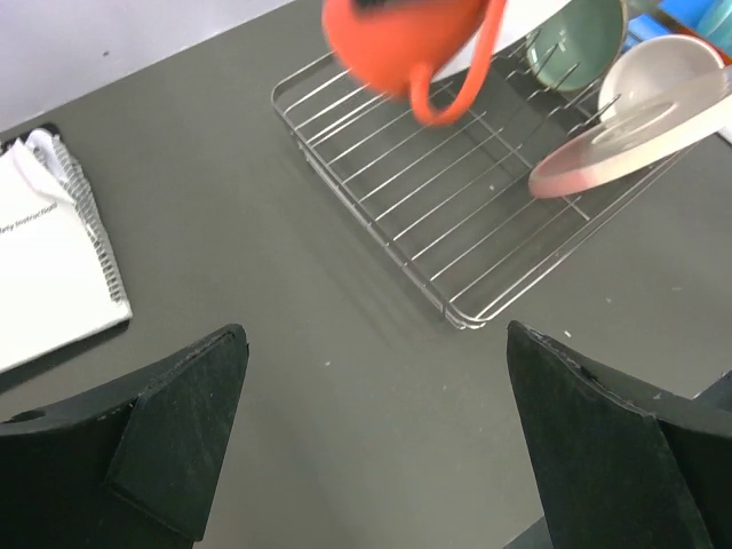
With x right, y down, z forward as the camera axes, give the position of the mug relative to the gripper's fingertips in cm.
(1.5, -14.7, 9.2)
